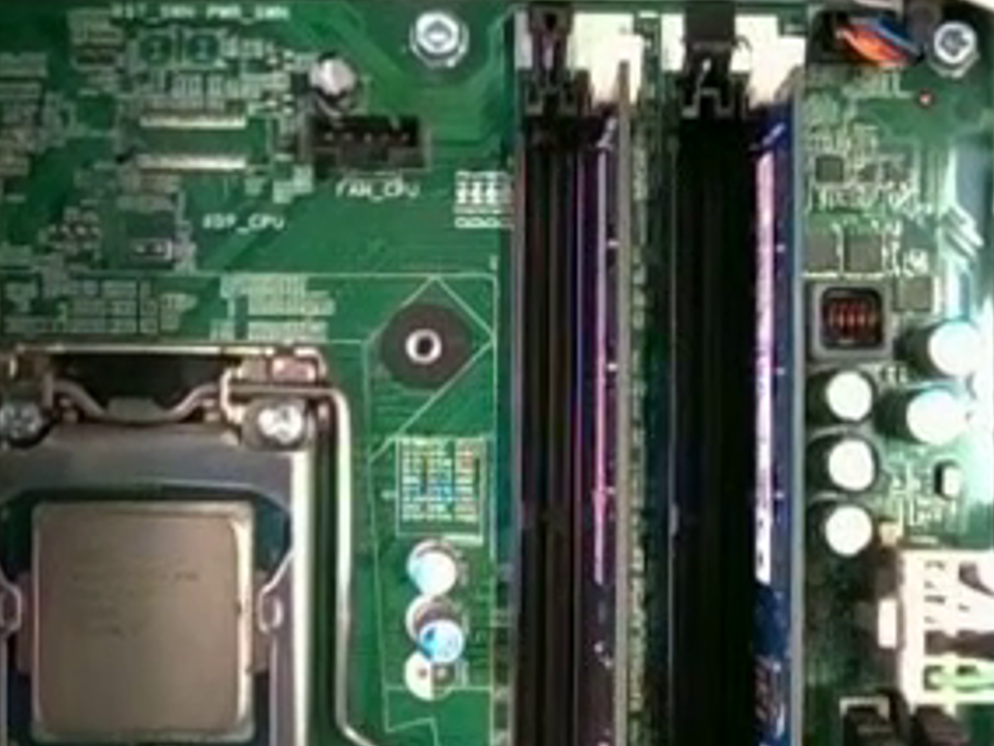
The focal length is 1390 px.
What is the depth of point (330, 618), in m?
0.191
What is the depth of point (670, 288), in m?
0.192
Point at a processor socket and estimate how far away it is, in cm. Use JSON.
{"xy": [141, 618], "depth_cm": 18.7}
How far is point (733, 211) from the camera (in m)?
0.185
